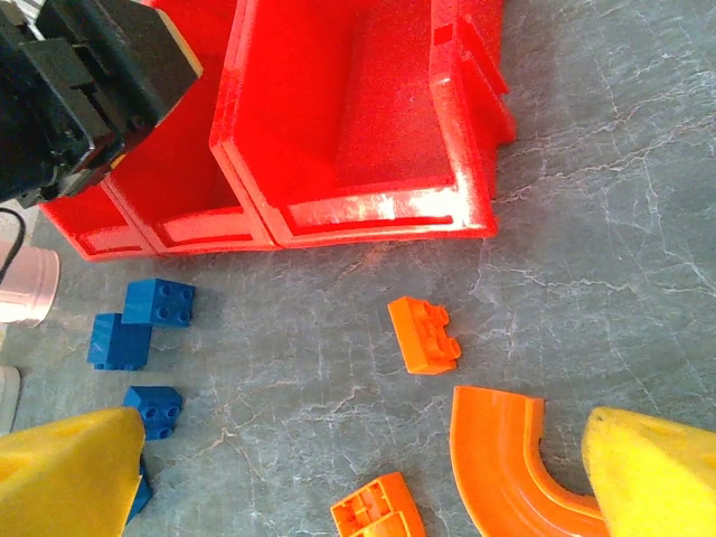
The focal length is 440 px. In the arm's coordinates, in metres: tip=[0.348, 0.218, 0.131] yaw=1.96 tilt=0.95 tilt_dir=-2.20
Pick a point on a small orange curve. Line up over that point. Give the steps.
Small orange curve: at (510, 495)
Going straight down, the gripper lands at: (514, 417)
Error right in the image ≈ -0.005 m
Error up in the image ≈ -0.027 m
Image right, in the arm's axes = (cos(yaw), sin(yaw)) = (cos(1.96), sin(1.96)) = (-0.379, 0.925)
Image up, in the arm's axes = (-sin(yaw), cos(yaw)) = (-0.925, -0.379)
Move = error right · image right + error up · image up = -0.005 · (-0.379, 0.925) + (-0.027) · (-0.925, -0.379) = (0.027, 0.006) m
Target = tip + move = (0.348, 0.218) + (0.027, 0.006) = (0.375, 0.224) m
Distance to move = √(0.027² + 0.006²) = 0.028 m
Lined up before moving (within 0.02 m)? 0.028 ≥ 0.02, so no
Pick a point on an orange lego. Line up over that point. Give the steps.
Orange lego: at (431, 352)
Going straight down, the gripper lands at: (514, 417)
Error right in the image ≈ -0.027 m
Error up in the image ≈ 0.026 m
Image right, in the arm's axes = (cos(yaw), sin(yaw)) = (cos(1.96), sin(1.96)) = (-0.379, 0.925)
Image up, in the arm's axes = (-sin(yaw), cos(yaw)) = (-0.925, -0.379)
Move = error right · image right + error up · image up = -0.027 · (-0.379, 0.925) + 0.026 · (-0.925, -0.379) = (-0.014, -0.035) m
Target = tip + move = (0.348, 0.218) + (-0.014, -0.035) = (0.334, 0.183) m
Distance to move = √((-0.014)² + (-0.035)²) = 0.038 m
Lined up before moving (within 0.02 m)? 0.038 ≥ 0.02, so no
